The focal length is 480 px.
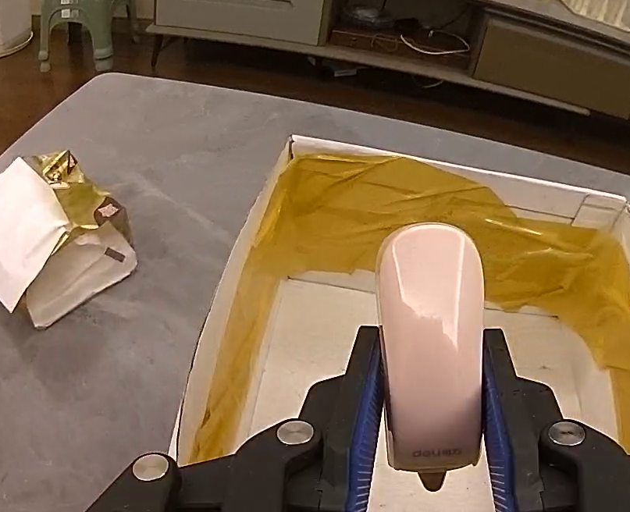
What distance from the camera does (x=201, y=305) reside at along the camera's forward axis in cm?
33.8

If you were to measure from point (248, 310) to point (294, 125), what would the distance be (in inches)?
12.28

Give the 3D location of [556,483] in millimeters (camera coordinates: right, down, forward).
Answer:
(38, 39, 67)

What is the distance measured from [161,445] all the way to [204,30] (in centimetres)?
150.8

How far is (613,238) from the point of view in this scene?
0.269 m

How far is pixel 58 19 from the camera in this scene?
145.2cm

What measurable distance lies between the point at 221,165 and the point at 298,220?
0.176 meters

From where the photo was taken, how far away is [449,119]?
1.506 meters

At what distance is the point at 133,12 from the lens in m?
1.713

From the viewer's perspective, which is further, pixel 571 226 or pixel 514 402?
pixel 571 226

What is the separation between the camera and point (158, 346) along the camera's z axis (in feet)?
1.018

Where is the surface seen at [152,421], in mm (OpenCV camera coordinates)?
(-103, 100, 271)

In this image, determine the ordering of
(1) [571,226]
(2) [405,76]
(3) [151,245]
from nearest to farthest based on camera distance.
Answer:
(1) [571,226]
(3) [151,245]
(2) [405,76]

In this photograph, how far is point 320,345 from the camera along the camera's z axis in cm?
31.6

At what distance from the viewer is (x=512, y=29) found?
1.227 meters

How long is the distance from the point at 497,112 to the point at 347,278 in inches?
57.76

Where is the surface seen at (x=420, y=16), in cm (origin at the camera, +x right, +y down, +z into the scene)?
(35.3, -87.6, 156.5)

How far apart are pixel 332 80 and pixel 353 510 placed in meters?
1.704

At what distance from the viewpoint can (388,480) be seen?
0.824 ft

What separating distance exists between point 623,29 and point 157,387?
1.716m

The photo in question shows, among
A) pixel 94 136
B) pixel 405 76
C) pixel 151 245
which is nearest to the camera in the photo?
pixel 151 245

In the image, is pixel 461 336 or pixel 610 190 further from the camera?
pixel 610 190

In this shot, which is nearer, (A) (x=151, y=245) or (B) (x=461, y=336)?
(B) (x=461, y=336)
